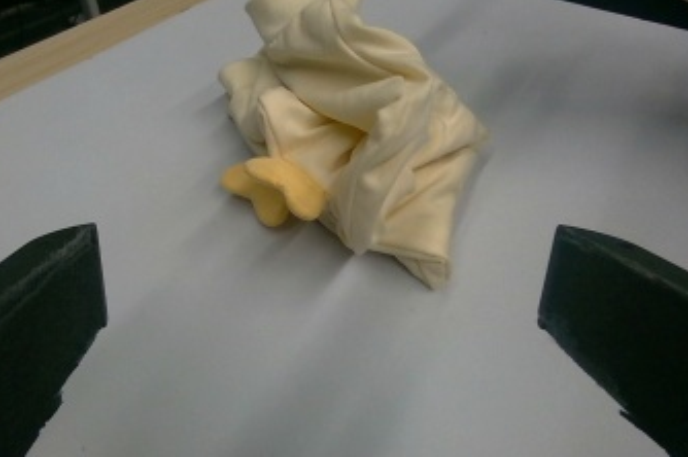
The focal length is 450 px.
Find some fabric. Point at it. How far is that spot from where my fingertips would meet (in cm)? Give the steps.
Where the fingertips would meet: at (320, 239), depth ≈ 11.4 cm
Fabric: at (373, 157), depth ≈ 18.9 cm
Ahead = object depth - fingertip depth = 18.9 - 11.4 = 7.5 cm
Right of the fingertips ≈ 2.9 cm
Down from the fingertips ≈ -3.0 cm
Distance = √(ahead² + right² + down²) = √(7.5² + 2.9² + (-3.0)²) = 8.6 cm
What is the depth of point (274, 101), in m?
0.236
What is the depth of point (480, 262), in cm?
25.5
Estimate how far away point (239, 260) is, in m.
0.252
